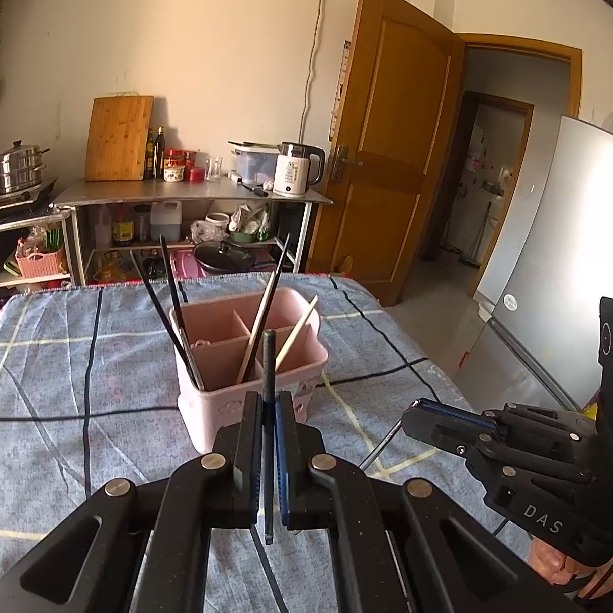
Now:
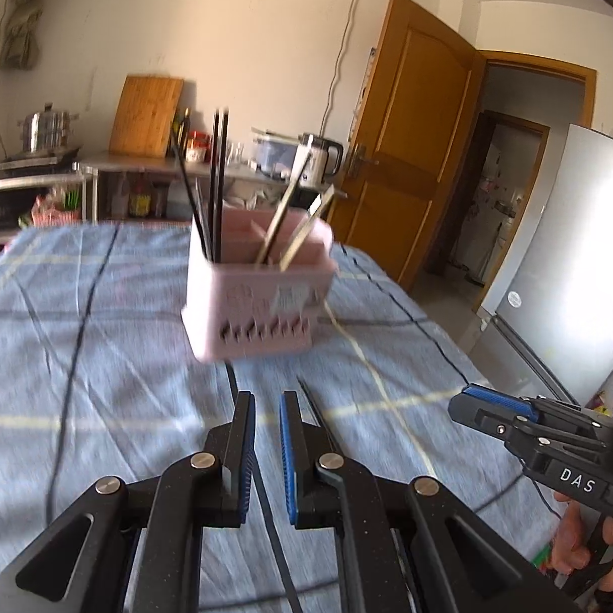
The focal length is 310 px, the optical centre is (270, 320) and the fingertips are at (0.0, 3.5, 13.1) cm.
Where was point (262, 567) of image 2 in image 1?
out of view
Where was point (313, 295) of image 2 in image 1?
[303, 387]
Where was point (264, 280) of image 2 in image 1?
[253, 389]
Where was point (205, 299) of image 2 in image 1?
[198, 415]
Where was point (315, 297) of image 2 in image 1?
[306, 387]
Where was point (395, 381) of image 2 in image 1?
[389, 446]
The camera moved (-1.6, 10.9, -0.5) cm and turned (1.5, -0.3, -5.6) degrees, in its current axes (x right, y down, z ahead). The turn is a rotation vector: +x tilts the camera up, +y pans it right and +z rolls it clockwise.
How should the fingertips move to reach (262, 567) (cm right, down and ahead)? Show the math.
Same point in image 1: out of view, so can't triangulate
Estimated depth ≈ 16.3 cm
Right of the camera ≈ -0.5 cm
Down from the camera ≈ 17.0 cm
Offset = (right, down, depth) - fingertips = (-0.5, 17.0, 16.3) - (0.0, 3.5, 13.1) = (-0.5, 13.5, 3.2) cm
Between the fingers? no
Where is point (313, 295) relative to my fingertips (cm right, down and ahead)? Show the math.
Same point in image 1: (303, 387)
Lens distortion: small
Without the rotation = (303, 387) rotated by (-1.5, 0.3, 5.6) degrees = (298, 399)
Parallax in y = 399 - 295 = 104 px
Pixels from centre = 399 - 320 = 79 px
Depth = (focal length · move down - pixels from centre · move ahead) / parallax = (310 · 10.9 - 79 · (-0.5)) / 104 = (3379 - (-39.5)) / 104 = 3418.5 / 104 = 32.9 cm
Right of the camera = (x - centre x) · depth / focal length = (313 - 270) · 32.9 / 310 = 4.6 cm
Down from the camera = (y - centre y) · depth / focal length = (295 - 320) · 32.9 / 310 = -2.7 cm
Offset = (right, down, depth) - fingertips = (4.6, -2.7, 32.9) - (0.0, 3.5, 13.1) = (4.6, -6.2, 19.8) cm
Between the fingers? no
